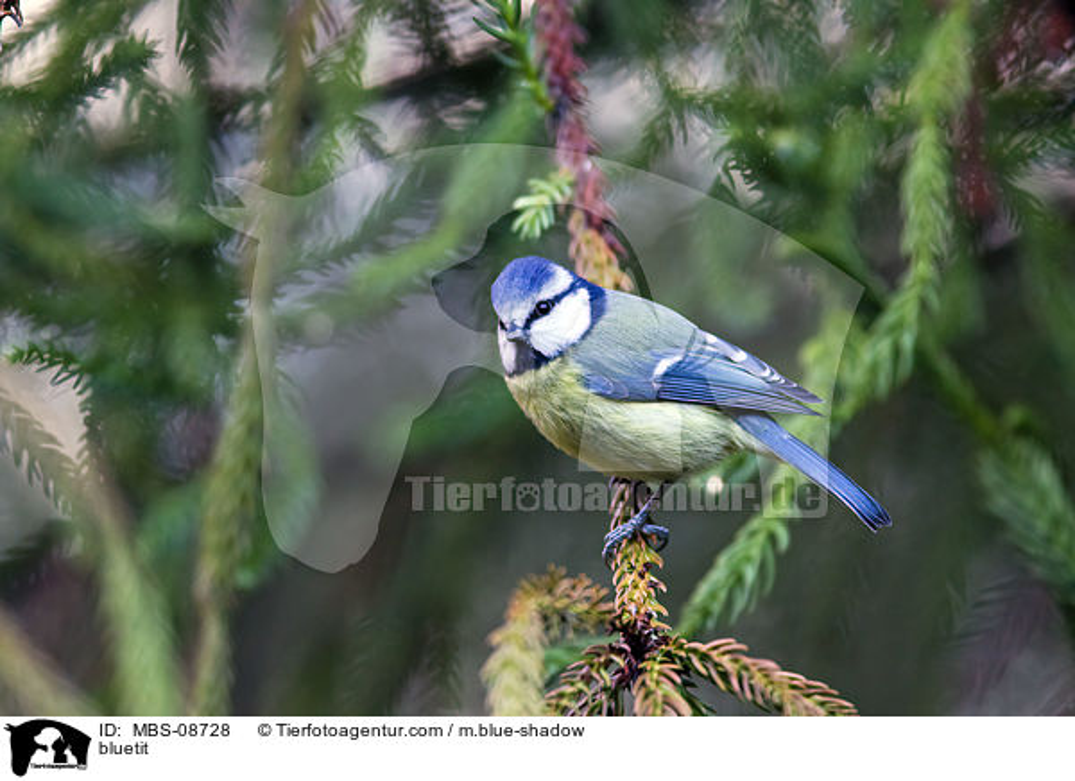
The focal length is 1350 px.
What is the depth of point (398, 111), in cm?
34.7
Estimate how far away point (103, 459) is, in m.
0.339
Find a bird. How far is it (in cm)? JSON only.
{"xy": [645, 389], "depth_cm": 33.2}
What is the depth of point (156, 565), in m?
0.339
